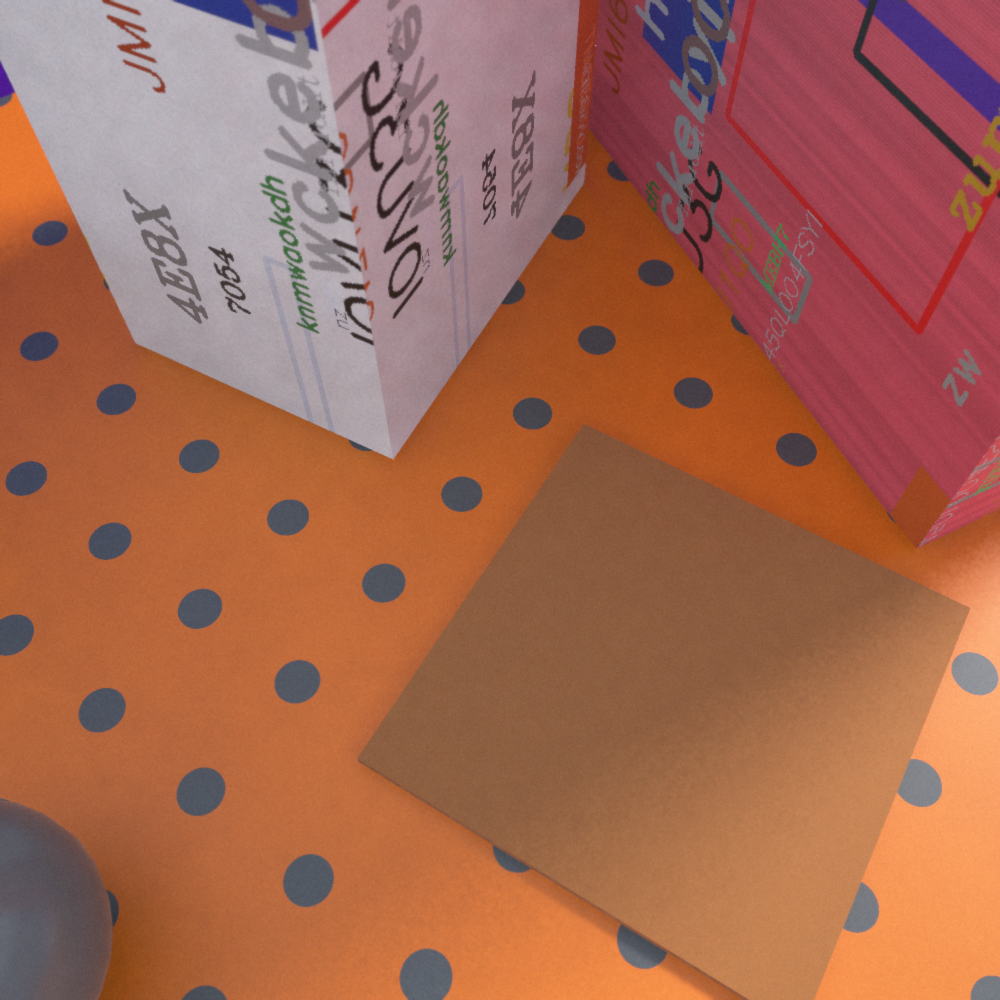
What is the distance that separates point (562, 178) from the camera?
0.793 feet

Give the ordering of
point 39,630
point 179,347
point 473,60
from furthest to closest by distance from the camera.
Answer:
point 179,347 → point 39,630 → point 473,60

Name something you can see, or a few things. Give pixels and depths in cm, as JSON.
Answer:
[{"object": "tile", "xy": [677, 713], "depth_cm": 18.6}]

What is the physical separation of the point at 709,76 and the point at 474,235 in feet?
0.19

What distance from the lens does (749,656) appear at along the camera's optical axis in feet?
0.63

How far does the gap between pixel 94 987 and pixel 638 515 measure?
0.407ft

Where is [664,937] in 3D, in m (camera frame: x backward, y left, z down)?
(-0.167, -0.027, 0.071)

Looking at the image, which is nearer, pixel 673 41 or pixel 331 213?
pixel 331 213

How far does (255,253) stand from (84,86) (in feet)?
0.12

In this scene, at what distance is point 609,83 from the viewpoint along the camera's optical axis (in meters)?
0.25

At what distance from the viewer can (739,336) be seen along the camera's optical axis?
23.4 cm

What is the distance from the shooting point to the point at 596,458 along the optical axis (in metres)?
0.21

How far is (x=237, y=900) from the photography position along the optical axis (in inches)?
6.77

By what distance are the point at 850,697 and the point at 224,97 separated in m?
0.14

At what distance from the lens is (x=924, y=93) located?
15.7cm

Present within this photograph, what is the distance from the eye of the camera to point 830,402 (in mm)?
213

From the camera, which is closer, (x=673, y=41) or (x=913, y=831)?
(x=913, y=831)

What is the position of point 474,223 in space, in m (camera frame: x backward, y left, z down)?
(-0.204, 0.005, -0.055)
